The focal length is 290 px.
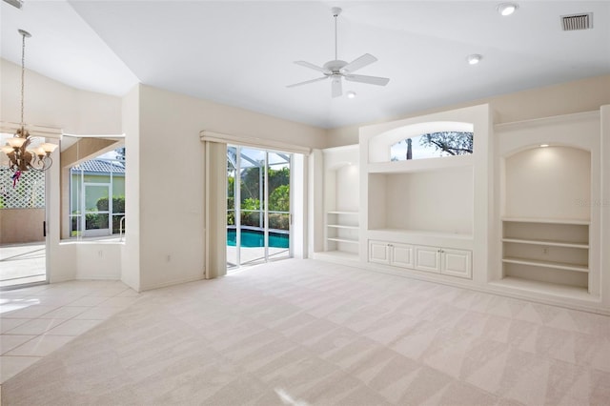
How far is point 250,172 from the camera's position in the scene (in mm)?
6500

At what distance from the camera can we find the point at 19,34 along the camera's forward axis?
3.76 metres

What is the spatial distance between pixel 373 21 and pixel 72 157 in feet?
17.2

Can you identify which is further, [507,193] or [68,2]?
[507,193]

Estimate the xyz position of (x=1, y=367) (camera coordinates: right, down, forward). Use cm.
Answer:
(-254, 137, 246)

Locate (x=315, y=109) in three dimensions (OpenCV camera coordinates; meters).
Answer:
(0.23, -1.99, 6.24)

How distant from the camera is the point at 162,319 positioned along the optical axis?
3416 mm

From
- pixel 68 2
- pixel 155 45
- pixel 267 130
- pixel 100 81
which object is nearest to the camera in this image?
pixel 68 2

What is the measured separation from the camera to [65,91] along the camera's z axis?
15.8 feet

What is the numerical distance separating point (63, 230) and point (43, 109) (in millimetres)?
1982

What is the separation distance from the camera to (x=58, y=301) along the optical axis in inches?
158

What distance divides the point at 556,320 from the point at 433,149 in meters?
3.37

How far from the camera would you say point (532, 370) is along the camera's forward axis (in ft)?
7.97

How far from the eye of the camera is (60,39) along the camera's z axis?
374cm

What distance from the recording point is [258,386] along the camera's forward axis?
222cm

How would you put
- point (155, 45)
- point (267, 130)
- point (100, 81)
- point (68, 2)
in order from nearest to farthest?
point (68, 2)
point (155, 45)
point (100, 81)
point (267, 130)

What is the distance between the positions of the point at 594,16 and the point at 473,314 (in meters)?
3.58

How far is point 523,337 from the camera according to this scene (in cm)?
300

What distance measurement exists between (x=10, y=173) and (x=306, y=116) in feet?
17.6

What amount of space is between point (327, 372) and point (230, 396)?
779 mm

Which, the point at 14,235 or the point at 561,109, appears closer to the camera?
the point at 561,109

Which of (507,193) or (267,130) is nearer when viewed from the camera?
(507,193)

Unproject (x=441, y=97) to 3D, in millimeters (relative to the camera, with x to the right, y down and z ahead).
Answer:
(2433, -1874, 5234)
